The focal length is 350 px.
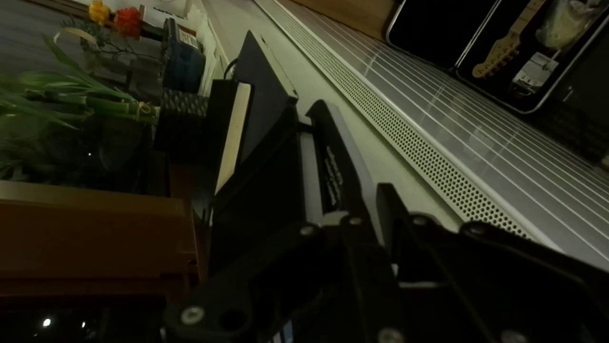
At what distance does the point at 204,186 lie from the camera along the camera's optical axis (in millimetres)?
363

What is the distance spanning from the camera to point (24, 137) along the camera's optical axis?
40.8 centimetres

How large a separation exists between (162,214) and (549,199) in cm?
40.2

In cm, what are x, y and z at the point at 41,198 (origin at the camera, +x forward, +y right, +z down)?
(28.7, -21.8, 2.1)

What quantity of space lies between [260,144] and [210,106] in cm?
15.7

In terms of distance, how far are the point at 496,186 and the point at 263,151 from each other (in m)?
0.226

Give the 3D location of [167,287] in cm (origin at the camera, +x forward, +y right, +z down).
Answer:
(38.1, -15.2, 12.6)

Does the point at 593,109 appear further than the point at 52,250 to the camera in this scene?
Yes

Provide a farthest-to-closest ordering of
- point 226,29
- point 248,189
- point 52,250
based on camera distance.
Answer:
point 226,29
point 52,250
point 248,189

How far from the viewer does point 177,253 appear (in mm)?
371

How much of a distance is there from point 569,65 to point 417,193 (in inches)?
36.84

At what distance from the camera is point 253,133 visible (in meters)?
0.308

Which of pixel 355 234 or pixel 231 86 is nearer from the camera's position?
pixel 355 234

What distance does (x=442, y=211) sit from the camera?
1.170 ft

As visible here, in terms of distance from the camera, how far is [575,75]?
699 millimetres

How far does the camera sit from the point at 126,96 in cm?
44.8

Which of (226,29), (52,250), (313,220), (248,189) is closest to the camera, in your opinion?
(313,220)

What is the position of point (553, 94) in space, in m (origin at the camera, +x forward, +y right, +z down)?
(1.022, 0.720, -0.229)

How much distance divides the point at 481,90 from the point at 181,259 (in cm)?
116.1

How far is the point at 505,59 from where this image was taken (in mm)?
1140

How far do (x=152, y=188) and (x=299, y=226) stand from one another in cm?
42.6

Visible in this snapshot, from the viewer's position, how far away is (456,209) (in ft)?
1.115

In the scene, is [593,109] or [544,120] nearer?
[593,109]
